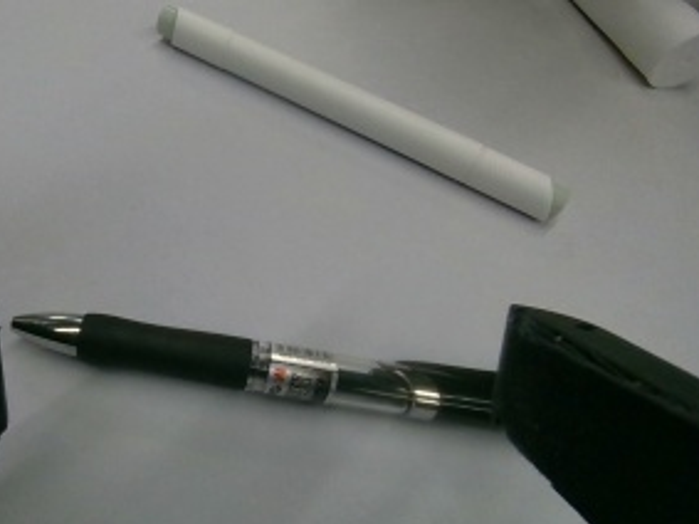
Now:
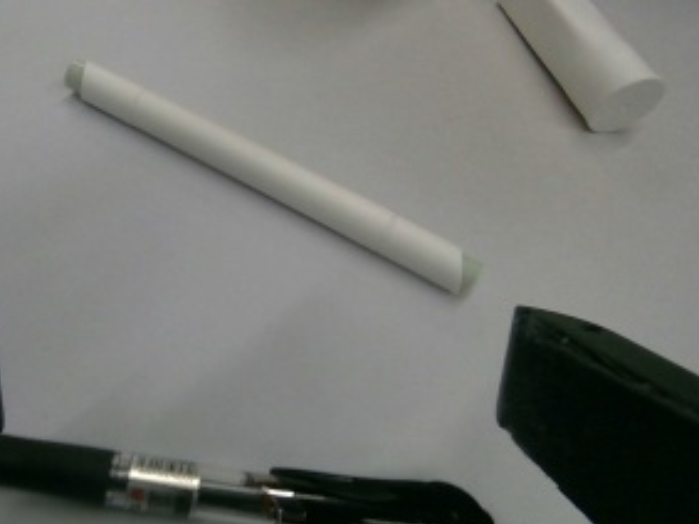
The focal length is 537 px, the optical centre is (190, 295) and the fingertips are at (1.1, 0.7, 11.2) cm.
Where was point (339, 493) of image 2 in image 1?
[471, 381]
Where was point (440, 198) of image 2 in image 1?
[517, 141]
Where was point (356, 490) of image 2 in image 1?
[484, 379]
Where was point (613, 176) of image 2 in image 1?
[675, 127]
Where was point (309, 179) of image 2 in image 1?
[401, 114]
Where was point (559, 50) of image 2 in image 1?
[614, 12]
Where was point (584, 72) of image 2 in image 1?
[640, 29]
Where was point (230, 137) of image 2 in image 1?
[322, 76]
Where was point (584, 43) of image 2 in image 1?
[638, 2]
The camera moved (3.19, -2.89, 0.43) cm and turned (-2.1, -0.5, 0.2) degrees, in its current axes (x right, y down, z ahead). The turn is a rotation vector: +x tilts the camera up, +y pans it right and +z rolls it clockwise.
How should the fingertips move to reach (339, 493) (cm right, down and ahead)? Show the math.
Match in image 1: (471, 381)
Lens distortion: small
Without the rotation = (471, 381) rotated by (2.1, 0.5, -0.2) degrees = (476, 360)
Disparity in x = 476 - 339 = 137 px
Pixels from centre = 476 - 190 = 286 px
Depth = (focal length · move right - pixels from centre · move ahead) / disparity = (537 · 3.19 - 286 · 0.43) / 137 = (1713.03 - 122.98) / 137 = 1590.05 / 137 = 11.6 cm
Right of the camera = (x - centre x) · depth / focal length = (339 - 190) · 11.6 / 537 = 3.2 cm
Down from the camera = (y - centre y) · depth / focal length = (493 - 295) · 11.6 / 537 = 4.3 cm
From the fingertips = (right, down, depth) - fingertips = (3.2, 4.3, 11.6) - (1.1, 0.7, 11.2) = (2.1, 3.6, 0.4) cm
Would the fingertips close on that exact spot? no
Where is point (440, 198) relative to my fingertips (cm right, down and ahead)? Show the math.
Match in image 1: (517, 141)
Lens distortion: small
Without the rotation = (517, 141) rotated by (2.1, 0.5, -0.2) degrees = (527, 117)
Disparity in x = 527 - 440 = 87 px
Pixels from centre = 527 - 190 = 337 px
Depth = (focal length · move right - pixels from centre · move ahead) / disparity = (537 · 3.19 - 337 · 0.43) / 87 = (1713.03 - 144.91) / 87 = 1568.12 / 87 = 18.0 cm
Right of the camera = (x - centre x) · depth / focal length = (440 - 190) · 18.0 / 537 = 8.4 cm
Down from the camera = (y - centre y) · depth / focal length = (198 - 295) · 18.0 / 537 = -3.3 cm
From the fingertips = (right, down, depth) - fingertips = (8.4, -3.3, 18.0) - (1.1, 0.7, 11.2) = (7.3, -4.0, 6.8) cm
Would the fingertips close on that exact spot? no
